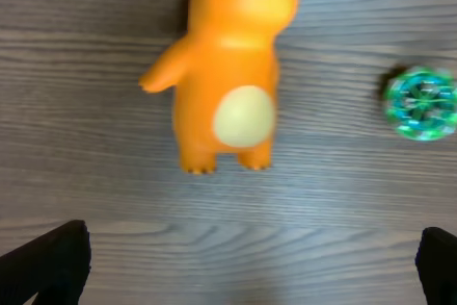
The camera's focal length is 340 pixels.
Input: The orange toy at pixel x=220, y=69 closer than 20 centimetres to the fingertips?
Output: yes
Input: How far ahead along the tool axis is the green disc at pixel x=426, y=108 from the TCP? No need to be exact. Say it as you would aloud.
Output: fourteen centimetres
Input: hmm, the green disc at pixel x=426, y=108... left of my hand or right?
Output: right
